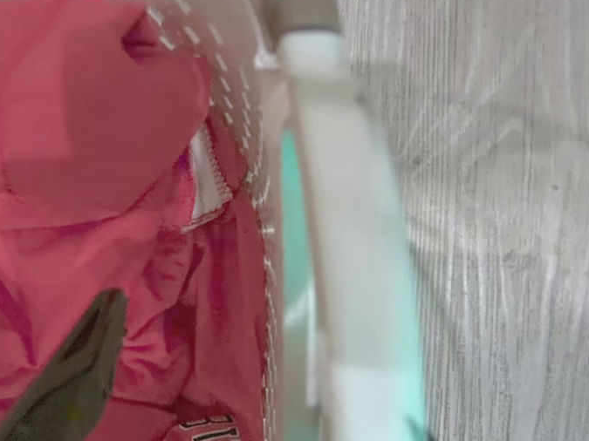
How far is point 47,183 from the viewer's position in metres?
0.143

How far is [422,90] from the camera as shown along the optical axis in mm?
198

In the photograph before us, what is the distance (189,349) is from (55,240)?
0.071 metres

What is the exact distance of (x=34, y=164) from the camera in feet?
0.462

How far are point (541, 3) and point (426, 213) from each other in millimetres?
95

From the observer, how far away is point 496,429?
0.207 metres

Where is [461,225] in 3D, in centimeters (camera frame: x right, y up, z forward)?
(7.0, -0.2, 20.1)

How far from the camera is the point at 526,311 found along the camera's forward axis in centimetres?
20.2

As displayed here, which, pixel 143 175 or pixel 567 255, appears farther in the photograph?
pixel 567 255

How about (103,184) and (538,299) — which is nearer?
(103,184)

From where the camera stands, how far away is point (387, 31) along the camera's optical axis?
0.196m

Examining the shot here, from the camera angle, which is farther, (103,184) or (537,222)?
(537,222)

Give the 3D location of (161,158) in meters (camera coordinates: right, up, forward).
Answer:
(-0.048, 0.023, 0.150)

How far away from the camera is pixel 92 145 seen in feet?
0.467

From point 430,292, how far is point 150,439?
0.137 m

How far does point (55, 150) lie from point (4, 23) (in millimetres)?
49

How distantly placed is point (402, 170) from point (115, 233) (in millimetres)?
127

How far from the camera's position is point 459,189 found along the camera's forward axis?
200 millimetres

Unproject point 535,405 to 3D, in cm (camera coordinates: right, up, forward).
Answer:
(10.3, -8.0, 20.5)

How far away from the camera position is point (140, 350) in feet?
0.540

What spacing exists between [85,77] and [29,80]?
2.0 cm
